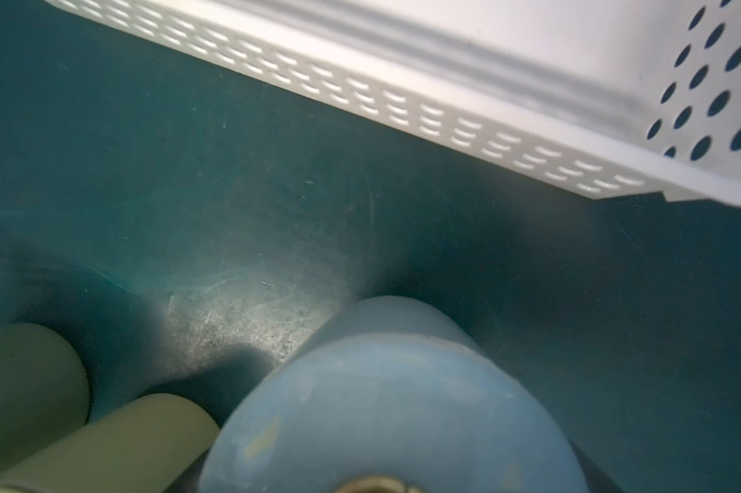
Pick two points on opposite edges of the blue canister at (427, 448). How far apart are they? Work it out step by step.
Real size ≈ 7.4 cm
Endpoints: (212, 448), (570, 448)
Apparent size = 570 - 212 = 358 px
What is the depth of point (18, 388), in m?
0.168
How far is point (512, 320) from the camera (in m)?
0.186
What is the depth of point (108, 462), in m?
0.142
